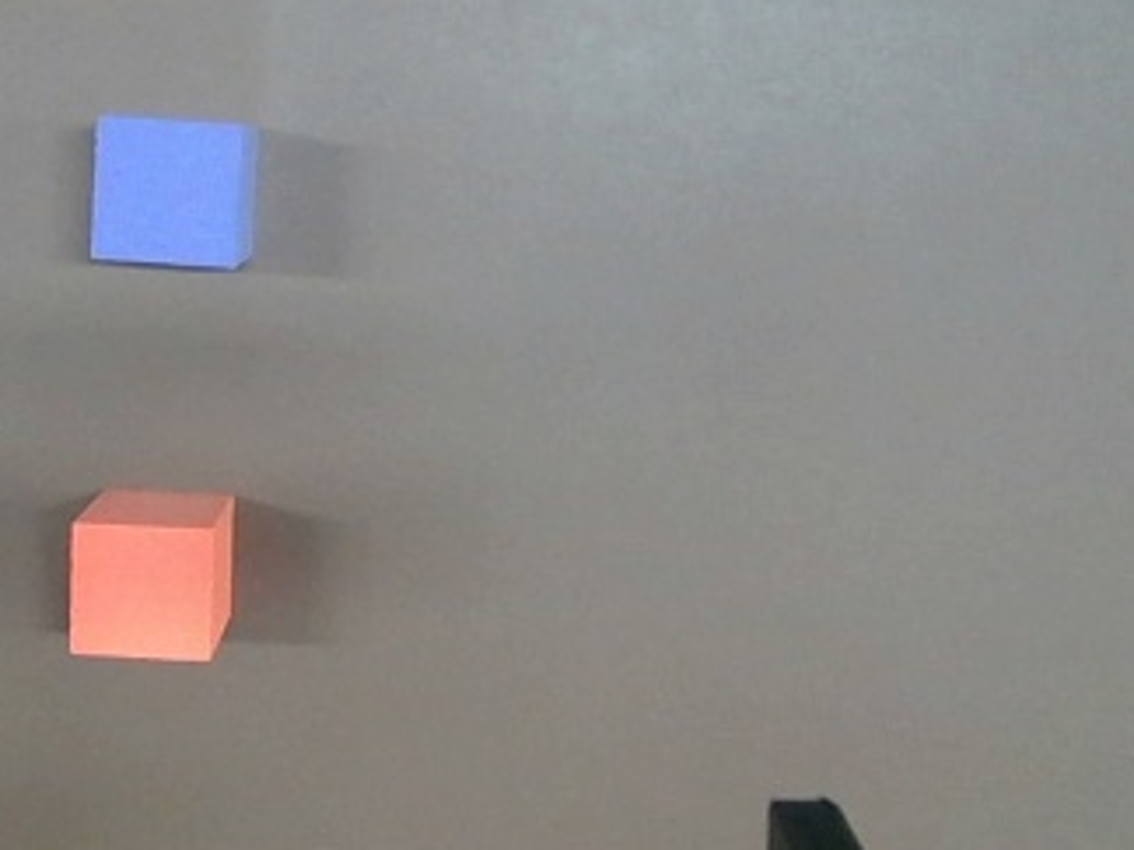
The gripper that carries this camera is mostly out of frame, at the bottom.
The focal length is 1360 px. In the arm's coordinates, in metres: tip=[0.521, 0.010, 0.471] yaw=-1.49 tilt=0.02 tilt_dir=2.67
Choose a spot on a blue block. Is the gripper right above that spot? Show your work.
Blue block: pixel (176, 180)
Going straight down, the gripper lands at: (435, 330)
Error right in the image ≈ -0.104 m
Error up in the image ≈ 0.073 m
Image right, in the arm's axes = (cos(yaw), sin(yaw)) = (cos(-1.49), sin(-1.49)) = (0.081, -0.997)
Image up, in the arm's axes = (-sin(yaw), cos(yaw)) = (0.997, 0.081)
Move = error right × image right + error up × image up = -0.104 × (0.081, -0.997) + 0.073 × (0.997, 0.081) = (0.064, 0.110) m
Goal = tip + move = (0.521, 0.010) + (0.064, 0.110) = (0.585, 0.120) m
Distance to move = √(0.064² + 0.110²) = 0.127 m
Lined up (within 0.02 m)? 0.127 ≥ 0.02, so no
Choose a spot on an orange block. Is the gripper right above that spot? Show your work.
Orange block: pixel (152, 554)
Going straight down, the gripper lands at: (435, 330)
Error right in the image ≈ -0.123 m
Error up in the image ≈ -0.088 m
Image right, in the arm's axes = (cos(yaw), sin(yaw)) = (cos(-1.49), sin(-1.49)) = (0.081, -0.997)
Image up, in the arm's axes = (-sin(yaw), cos(yaw)) = (0.997, 0.081)
Move = error right × image right + error up × image up = -0.123 × (0.081, -0.997) + (-0.088) × (0.997, 0.081) = (-0.098, 0.116) m
Goal = tip + move = (0.521, 0.010) + (-0.098, 0.116) = (0.423, 0.126) m
Distance to move = √((-0.098)² + 0.116²) = 0.152 m
Lined up (within 0.02 m)? 0.152 ≥ 0.02, so no
